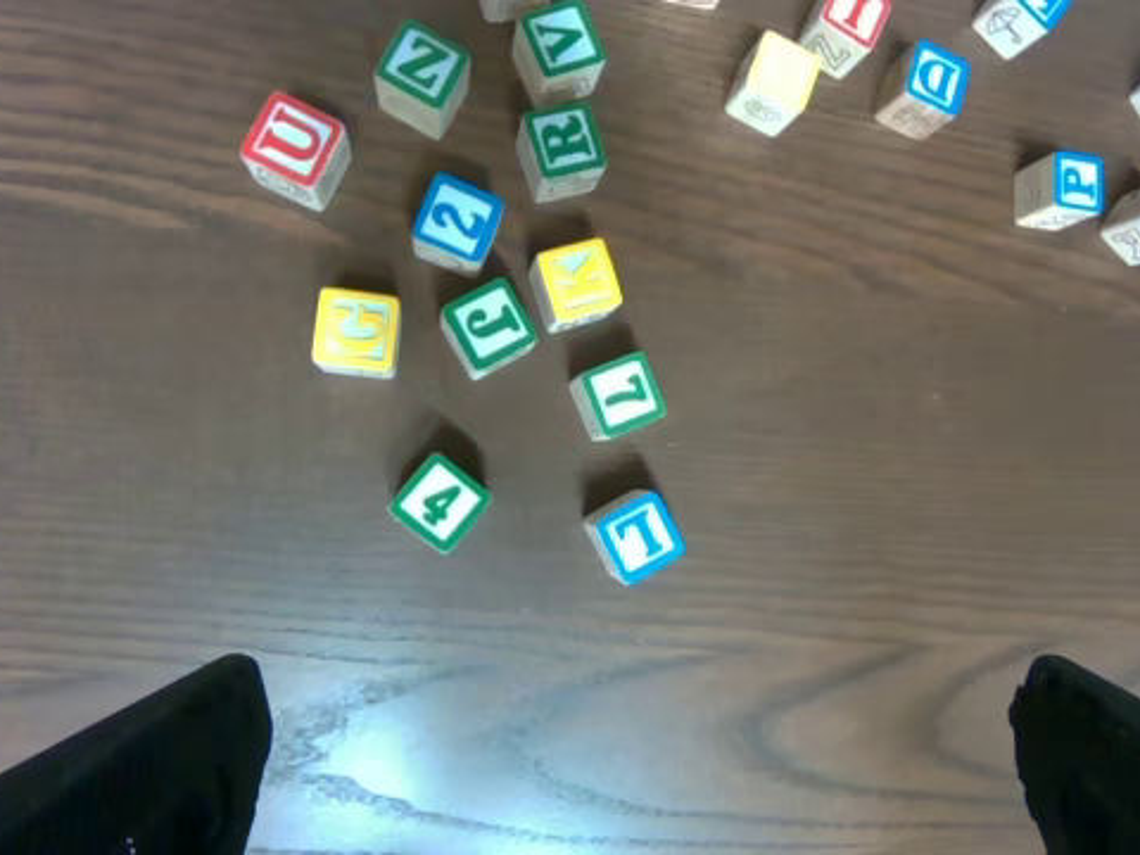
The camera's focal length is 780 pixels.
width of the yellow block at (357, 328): 3.0 cm
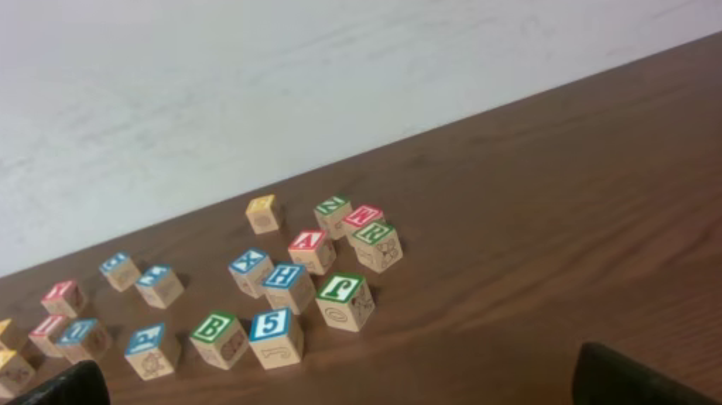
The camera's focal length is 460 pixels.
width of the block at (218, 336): 4.0 cm
